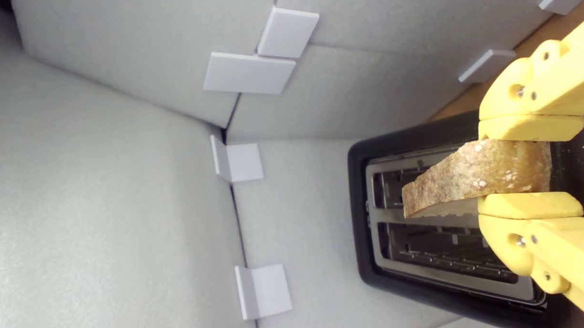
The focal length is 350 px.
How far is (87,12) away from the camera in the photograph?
1.290 ft

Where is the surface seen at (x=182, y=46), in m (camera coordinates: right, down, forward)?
(-0.143, -0.154, 0.468)

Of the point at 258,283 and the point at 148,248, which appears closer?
the point at 148,248

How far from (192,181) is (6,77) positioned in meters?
0.259

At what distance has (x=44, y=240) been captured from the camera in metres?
0.319

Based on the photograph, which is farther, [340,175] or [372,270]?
[340,175]

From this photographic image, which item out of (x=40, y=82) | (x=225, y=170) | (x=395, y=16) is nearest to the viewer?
(x=40, y=82)

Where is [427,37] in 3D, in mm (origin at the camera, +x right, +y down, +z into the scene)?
(210, -196, 563)

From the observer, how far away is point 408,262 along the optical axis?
52.1 centimetres

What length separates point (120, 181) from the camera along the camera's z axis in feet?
1.402

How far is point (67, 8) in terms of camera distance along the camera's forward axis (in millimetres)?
383

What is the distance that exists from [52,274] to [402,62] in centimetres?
56.2

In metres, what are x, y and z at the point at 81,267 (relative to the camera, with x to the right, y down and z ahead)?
(-0.200, 0.098, 0.336)

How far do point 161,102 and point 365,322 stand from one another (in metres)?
0.501

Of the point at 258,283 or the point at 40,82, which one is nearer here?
the point at 40,82

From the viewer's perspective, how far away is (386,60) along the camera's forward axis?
59.0 centimetres

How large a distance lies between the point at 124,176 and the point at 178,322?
7.31 inches

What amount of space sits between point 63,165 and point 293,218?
1.317ft

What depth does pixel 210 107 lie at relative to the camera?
60.4 cm

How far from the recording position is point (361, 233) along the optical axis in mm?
590

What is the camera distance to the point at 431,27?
0.543m

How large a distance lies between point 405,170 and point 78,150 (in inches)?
16.84

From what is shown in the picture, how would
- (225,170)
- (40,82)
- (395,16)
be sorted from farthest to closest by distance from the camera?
(225,170) > (395,16) > (40,82)
